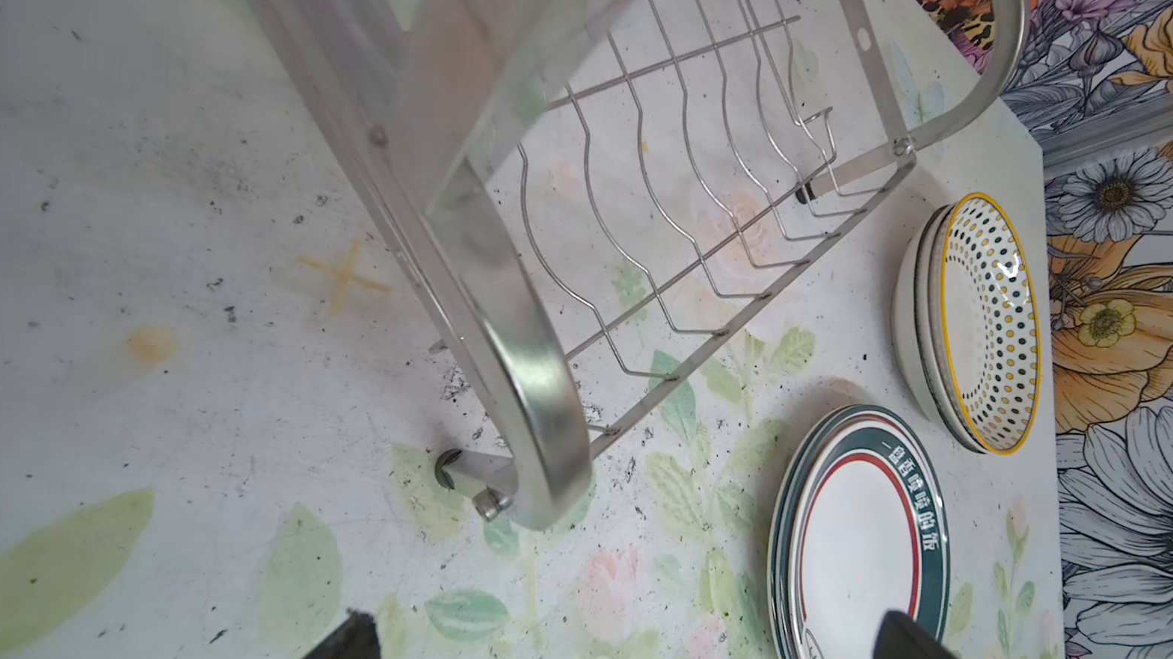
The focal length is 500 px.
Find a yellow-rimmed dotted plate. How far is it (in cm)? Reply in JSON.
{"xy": [984, 298], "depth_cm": 48.0}
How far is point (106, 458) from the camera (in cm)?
15.7
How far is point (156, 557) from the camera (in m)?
0.162
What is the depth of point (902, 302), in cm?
39.7
